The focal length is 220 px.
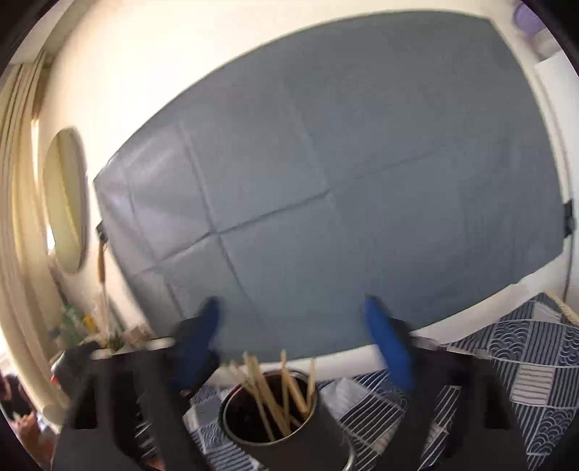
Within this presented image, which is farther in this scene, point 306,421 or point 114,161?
point 114,161

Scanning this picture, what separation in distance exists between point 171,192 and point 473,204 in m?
0.571

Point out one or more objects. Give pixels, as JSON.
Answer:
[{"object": "oval mirror", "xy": [66, 203]}, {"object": "blue patterned cloth", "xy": [514, 362]}]

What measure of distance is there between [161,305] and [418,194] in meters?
0.612

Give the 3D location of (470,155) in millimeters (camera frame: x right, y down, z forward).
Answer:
(313, -147, 265)

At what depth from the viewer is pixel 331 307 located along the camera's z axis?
0.382 m

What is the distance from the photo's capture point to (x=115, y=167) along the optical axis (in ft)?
1.380

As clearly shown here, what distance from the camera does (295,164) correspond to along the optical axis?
336 millimetres

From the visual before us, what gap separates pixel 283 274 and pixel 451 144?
0.373m

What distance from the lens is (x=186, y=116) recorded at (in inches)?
13.84

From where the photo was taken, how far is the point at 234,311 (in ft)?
1.408

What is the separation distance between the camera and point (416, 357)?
64 millimetres

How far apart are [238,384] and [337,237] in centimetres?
25.6

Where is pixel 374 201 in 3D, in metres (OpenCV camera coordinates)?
(0.133, -0.060, 0.324)

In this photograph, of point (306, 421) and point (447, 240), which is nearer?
point (306, 421)

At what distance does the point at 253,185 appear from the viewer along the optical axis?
358 millimetres

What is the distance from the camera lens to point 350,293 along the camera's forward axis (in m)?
0.367

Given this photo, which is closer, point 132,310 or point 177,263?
point 177,263
